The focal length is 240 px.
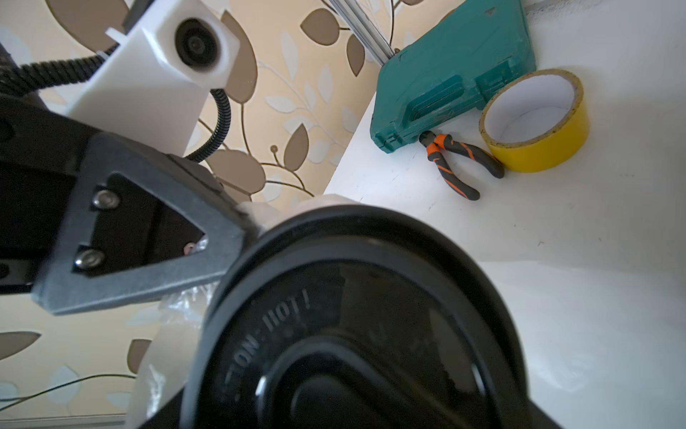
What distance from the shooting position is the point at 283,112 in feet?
1.84

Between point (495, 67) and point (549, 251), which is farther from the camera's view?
point (495, 67)

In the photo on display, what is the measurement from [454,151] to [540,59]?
14.9 cm

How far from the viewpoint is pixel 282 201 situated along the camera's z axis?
620mm

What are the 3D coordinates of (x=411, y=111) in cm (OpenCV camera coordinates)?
(10.5, -15.5, 40.0)

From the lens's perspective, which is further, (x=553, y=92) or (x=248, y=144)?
(x=248, y=144)

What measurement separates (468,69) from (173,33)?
0.34 m

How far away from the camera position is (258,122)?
0.54 m

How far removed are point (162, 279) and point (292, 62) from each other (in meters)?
0.57

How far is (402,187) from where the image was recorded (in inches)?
15.73

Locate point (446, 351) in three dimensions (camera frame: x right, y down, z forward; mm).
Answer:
(23, 31, 56)

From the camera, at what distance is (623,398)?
0.17 m

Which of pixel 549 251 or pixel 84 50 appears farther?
pixel 84 50

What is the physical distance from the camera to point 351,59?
0.62 metres

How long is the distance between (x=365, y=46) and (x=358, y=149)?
11.35 inches

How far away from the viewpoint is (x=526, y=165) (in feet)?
0.86

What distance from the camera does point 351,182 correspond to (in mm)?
510

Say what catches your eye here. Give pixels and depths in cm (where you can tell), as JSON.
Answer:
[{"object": "lid", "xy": [353, 315]}, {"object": "tape roll", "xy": [538, 149], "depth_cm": 24.1}]
